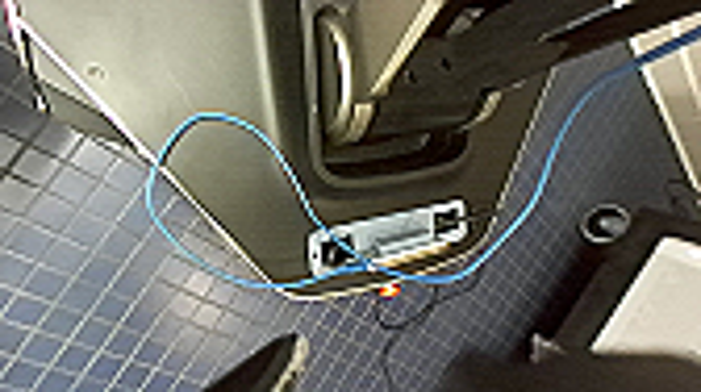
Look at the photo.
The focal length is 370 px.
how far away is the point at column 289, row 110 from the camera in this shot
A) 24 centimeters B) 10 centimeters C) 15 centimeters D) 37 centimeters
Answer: D) 37 centimeters
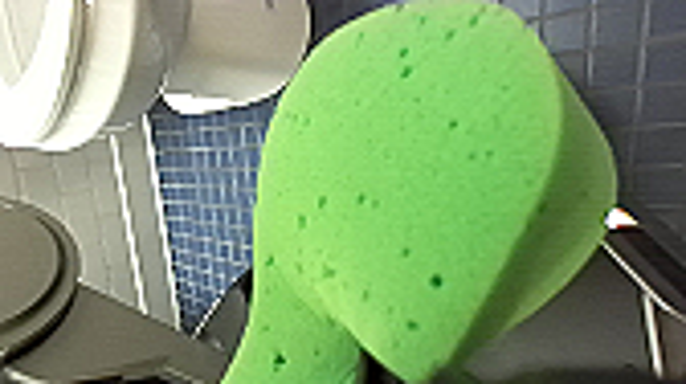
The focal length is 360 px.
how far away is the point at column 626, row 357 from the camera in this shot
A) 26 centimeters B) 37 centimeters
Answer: A) 26 centimeters
